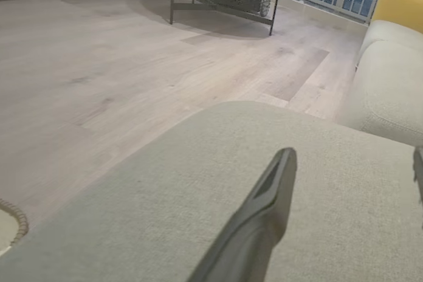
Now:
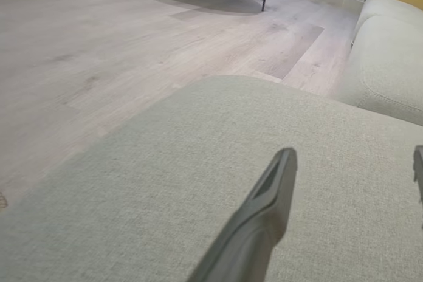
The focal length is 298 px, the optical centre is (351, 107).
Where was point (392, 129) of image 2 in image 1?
[395, 153]
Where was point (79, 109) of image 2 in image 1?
[93, 131]
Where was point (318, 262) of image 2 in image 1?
[326, 280]
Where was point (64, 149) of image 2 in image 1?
[78, 169]
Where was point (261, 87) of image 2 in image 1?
[271, 113]
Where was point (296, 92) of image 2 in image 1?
[304, 118]
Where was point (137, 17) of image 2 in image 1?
[150, 42]
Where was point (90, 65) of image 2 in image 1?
[105, 88]
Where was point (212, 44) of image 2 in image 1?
[221, 68]
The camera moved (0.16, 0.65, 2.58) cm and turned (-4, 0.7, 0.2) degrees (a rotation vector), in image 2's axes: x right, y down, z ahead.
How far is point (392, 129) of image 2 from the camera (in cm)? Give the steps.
In image 1: (395, 153)
Lens distortion: small
Without the rotation = (395, 153) rotated by (4, -0.7, -0.2) degrees = (391, 132)
Parallax in y = 132 - 129 = 3 px, too small to triangulate
Depth ≈ 44.0 cm
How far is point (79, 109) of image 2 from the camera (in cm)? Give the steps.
In image 1: (93, 131)
Lens distortion: too large to triangulate
Depth ≈ 79.0 cm
